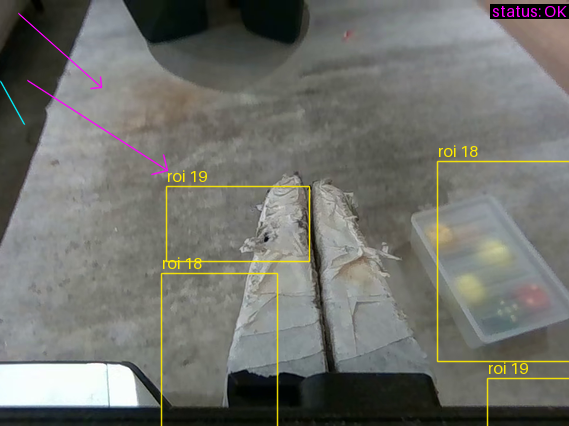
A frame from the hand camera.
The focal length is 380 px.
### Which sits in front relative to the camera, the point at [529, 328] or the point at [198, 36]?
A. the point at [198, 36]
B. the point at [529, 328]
B.

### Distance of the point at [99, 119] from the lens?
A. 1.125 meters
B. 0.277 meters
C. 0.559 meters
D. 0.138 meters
A.

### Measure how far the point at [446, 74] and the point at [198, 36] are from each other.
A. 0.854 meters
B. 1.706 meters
A.

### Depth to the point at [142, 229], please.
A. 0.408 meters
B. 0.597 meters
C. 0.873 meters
C.

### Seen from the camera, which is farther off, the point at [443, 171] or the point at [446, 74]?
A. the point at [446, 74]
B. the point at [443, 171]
A.

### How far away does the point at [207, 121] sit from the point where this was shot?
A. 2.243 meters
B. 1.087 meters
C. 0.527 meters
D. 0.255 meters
B.

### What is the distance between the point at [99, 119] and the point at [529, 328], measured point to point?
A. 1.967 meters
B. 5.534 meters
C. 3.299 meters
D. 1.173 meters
D.

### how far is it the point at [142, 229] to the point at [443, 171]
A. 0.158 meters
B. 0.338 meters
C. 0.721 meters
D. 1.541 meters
C.

